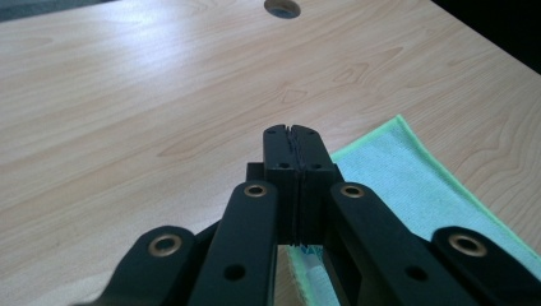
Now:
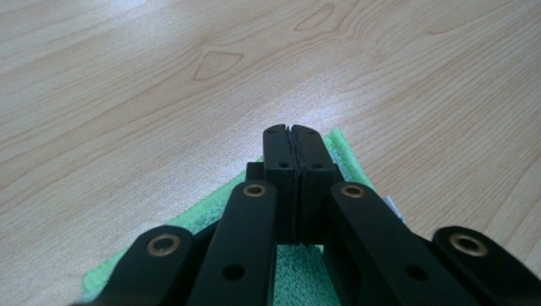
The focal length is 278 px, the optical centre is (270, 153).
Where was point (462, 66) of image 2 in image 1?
[427, 105]
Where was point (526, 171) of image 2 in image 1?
[465, 160]
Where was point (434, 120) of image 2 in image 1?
[412, 131]
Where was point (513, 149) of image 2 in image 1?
[458, 149]
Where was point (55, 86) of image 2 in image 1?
[213, 101]
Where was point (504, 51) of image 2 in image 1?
[452, 98]
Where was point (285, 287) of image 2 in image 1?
hidden
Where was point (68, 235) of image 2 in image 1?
[229, 169]
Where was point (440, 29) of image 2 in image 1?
[414, 85]
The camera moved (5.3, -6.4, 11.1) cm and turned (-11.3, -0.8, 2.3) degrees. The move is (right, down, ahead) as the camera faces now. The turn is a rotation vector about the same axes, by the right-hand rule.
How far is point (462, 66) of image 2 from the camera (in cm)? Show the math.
In image 1: (427, 105)
Lens distortion: small
Without the rotation = (427, 105) rotated by (11.3, 0.8, -2.3) degrees = (438, 38)
Shift in y = 38 - 66 = -28 px
Pixels from centre = 38 - 153 = -115 px
Depth = (focal length * move down - pixels from centre * move ahead) / shift = (278 * (-6.4) - (-115) * 11.1) / (-28) = (-1779.2 - (-1276.5)) / (-28) = -502.7 / (-28) = 18.0 cm
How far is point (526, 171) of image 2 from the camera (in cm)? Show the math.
In image 1: (465, 160)
Lens distortion: small
Without the rotation = (465, 160) rotated by (11.3, 0.8, -2.3) degrees = (473, 96)
Shift in y = 96 - 171 = -75 px
Pixels from centre = 96 - 153 = -57 px
Depth = (focal length * move down - pixels from centre * move ahead) / shift = (278 * (-6.4) - (-57) * 11.1) / (-75) = (-1779.2 - (-632.7)) / (-75) = -1146.5 / (-75) = 15.3 cm
